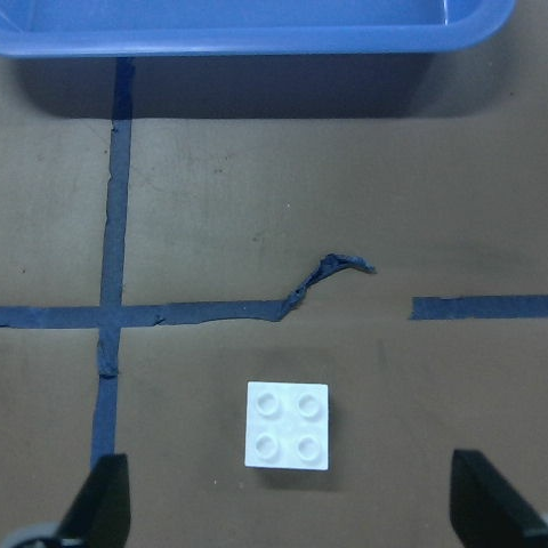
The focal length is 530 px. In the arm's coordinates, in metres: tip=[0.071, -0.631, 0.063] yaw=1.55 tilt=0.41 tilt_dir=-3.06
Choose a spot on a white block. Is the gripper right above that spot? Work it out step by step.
White block: at (287, 416)
Where the gripper would land: (286, 463)
Offset right in the picture ≈ 0.002 m
Offset up in the picture ≈ 0.017 m
Picture right, in the arm's axes = (cos(yaw), sin(yaw)) = (cos(1.55), sin(1.55)) = (0.021, 1.000)
Picture up, in the arm's axes = (-sin(yaw), cos(yaw)) = (-1.000, 0.021)
Move = offset right × picture right + offset up × picture up = 0.002 × (0.021, 1.000) + 0.017 × (-1.000, 0.021) = (-0.017, 0.002) m
Goal = tip + move = (0.071, -0.631) + (-0.017, 0.002) = (0.054, -0.629) m
Length of the move = √((-0.017)² + 0.002²) = 0.017 m
Lined up (within 0.02 m)? 0.017 < 0.02, so yes
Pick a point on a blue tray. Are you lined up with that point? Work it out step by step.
Blue tray: at (8, 27)
Where the gripper would land: (286, 463)
Offset right in the picture ≈ -0.131 m
Offset up in the picture ≈ 0.207 m
Picture right, in the arm's axes = (cos(yaw), sin(yaw)) = (cos(1.55), sin(1.55)) = (0.021, 1.000)
Picture up, in the arm's axes = (-sin(yaw), cos(yaw)) = (-1.000, 0.021)
Move = offset right × picture right + offset up × picture up = -0.131 × (0.021, 1.000) + 0.207 × (-1.000, 0.021) = (-0.210, -0.127) m
Goal = tip + move = (0.071, -0.631) + (-0.210, -0.127) = (-0.139, -0.758) m
Length of the move = √((-0.210)² + (-0.127)²) = 0.245 m
Lined up (within 0.02 m)? 0.245 ≥ 0.02, so no
